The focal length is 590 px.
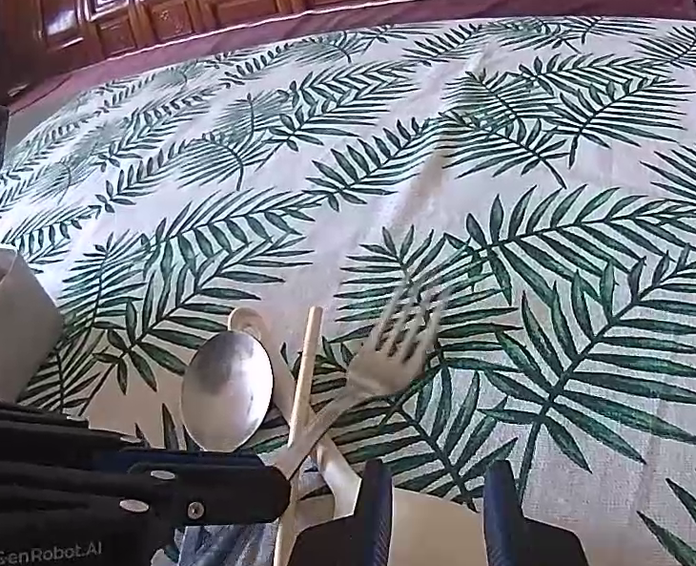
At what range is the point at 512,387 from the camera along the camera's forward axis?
0.207 meters

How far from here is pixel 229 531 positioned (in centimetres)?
19.3

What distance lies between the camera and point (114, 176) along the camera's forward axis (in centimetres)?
47.3

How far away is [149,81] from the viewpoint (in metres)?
0.696

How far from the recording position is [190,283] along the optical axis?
12.25 inches

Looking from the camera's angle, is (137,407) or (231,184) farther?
(231,184)

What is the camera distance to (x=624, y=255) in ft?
0.796

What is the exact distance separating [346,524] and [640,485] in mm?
117

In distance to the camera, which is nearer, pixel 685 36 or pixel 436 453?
pixel 436 453

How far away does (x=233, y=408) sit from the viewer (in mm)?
228

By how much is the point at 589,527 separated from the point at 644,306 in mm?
100

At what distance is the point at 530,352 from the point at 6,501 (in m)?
0.184

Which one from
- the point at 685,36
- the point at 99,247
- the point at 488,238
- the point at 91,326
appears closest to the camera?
the point at 488,238

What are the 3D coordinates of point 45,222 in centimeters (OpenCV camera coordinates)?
(-25.9, -5.5, 45.2)

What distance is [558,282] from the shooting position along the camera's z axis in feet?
0.781

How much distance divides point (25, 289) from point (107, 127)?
1.208ft

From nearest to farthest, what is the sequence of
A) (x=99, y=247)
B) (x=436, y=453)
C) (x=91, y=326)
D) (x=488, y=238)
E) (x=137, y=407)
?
(x=436, y=453) → (x=137, y=407) → (x=488, y=238) → (x=91, y=326) → (x=99, y=247)

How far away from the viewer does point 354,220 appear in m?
0.317

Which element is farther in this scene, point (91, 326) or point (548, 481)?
point (91, 326)

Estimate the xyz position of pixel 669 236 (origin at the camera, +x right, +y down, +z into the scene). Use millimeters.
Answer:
(148, -24, 243)

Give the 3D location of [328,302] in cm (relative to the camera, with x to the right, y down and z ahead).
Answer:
(-0.9, 0.9, 27.0)

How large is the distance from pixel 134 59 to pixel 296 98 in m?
1.114

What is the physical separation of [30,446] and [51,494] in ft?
0.191
